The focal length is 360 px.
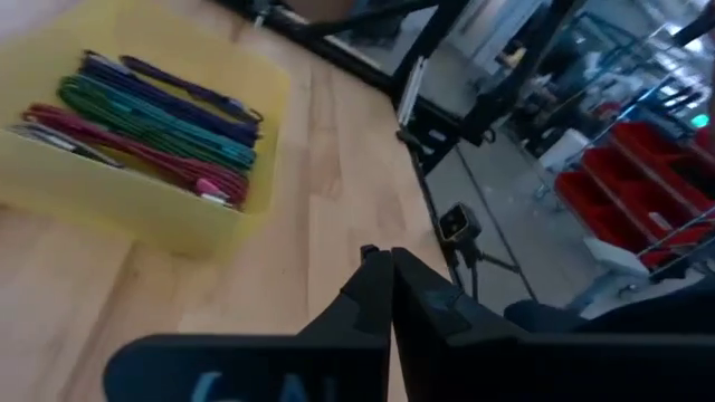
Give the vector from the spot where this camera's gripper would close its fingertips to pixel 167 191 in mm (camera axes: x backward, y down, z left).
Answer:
(-122, -28, 135)

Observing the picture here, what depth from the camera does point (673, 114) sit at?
3381 millimetres

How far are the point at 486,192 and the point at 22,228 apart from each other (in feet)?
11.13

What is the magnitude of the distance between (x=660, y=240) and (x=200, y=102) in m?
4.03

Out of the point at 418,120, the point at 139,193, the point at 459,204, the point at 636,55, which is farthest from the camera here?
the point at 636,55

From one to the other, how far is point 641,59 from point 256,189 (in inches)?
178.78

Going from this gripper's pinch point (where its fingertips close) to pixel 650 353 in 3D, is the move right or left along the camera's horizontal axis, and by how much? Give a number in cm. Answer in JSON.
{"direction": "right", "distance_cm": 1.8}

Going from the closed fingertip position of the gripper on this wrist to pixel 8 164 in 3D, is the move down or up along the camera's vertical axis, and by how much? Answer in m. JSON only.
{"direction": "up", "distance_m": 0.043}

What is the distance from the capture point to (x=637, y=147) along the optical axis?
11.354ft

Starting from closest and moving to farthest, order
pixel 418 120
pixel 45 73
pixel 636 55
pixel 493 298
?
pixel 45 73
pixel 418 120
pixel 493 298
pixel 636 55

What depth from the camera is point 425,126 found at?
848 millimetres

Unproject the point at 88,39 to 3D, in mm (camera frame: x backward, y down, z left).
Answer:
(-335, -155, 255)

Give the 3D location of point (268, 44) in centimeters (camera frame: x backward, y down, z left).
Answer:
(-65.0, -29.1, 16.6)

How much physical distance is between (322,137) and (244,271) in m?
0.27

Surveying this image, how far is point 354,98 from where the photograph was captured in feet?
2.28

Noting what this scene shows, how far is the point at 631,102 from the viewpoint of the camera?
356.6 cm

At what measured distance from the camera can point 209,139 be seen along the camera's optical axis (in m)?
0.36

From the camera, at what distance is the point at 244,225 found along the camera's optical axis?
25.9 cm

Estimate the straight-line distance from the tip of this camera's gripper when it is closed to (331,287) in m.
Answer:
0.24

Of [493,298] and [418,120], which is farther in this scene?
[493,298]

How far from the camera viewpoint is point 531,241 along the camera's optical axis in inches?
121.87

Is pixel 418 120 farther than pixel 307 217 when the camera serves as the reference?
Yes

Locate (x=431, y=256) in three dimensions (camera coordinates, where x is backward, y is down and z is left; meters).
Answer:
(-0.466, 0.066, -0.092)

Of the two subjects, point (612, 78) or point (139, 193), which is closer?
point (139, 193)

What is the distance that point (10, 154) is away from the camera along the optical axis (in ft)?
0.68

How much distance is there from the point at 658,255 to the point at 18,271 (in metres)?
4.20

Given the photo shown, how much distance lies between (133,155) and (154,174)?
0.077 ft
